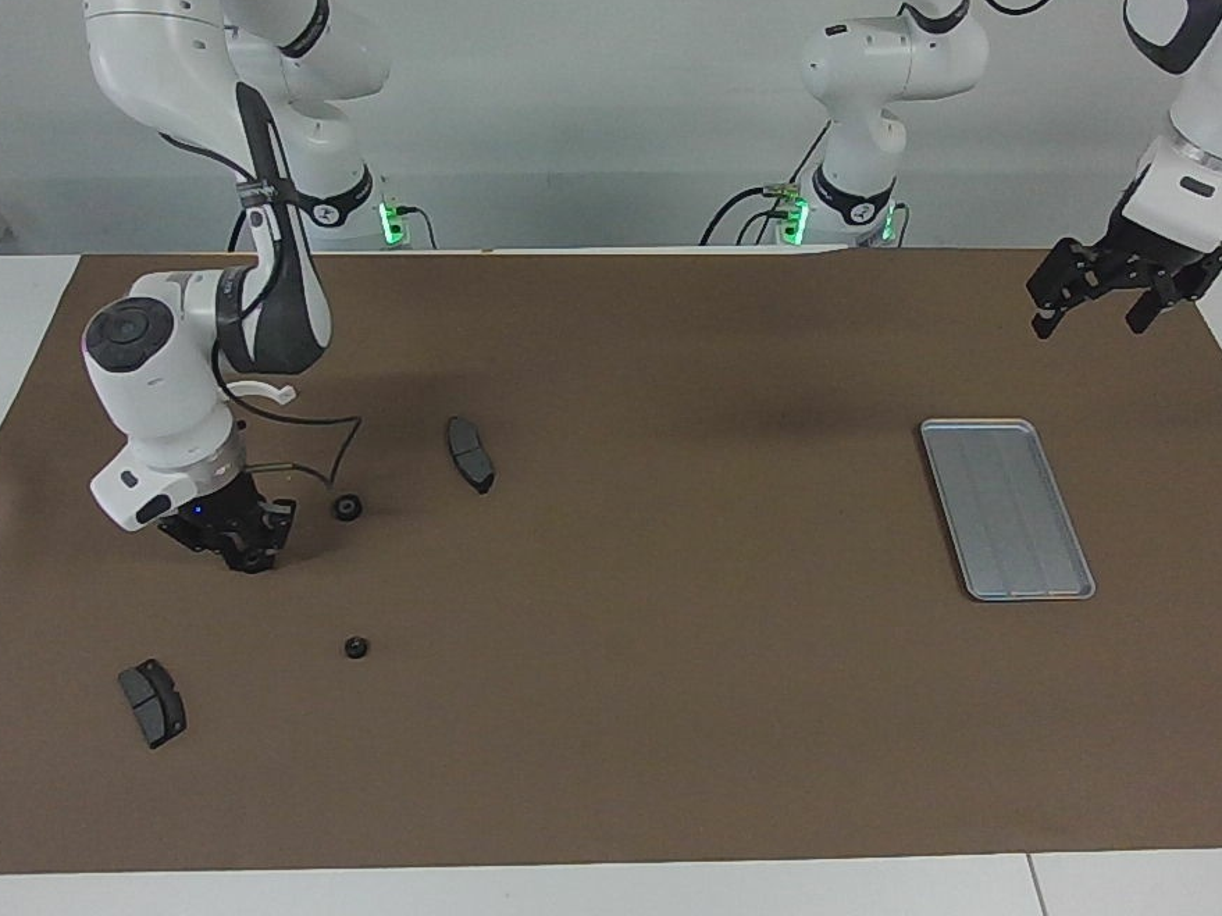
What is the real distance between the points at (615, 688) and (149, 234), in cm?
166.8
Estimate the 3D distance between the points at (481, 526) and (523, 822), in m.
0.321
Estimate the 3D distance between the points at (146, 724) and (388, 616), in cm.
24.8
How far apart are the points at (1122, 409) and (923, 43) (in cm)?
53.8
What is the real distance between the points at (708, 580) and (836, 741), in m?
0.207
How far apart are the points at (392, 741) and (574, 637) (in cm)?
20.7
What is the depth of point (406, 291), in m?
1.202
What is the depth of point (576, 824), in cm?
79.6
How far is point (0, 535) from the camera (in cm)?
95.8
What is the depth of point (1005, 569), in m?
0.956
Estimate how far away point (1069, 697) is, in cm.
87.8
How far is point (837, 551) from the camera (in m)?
0.972
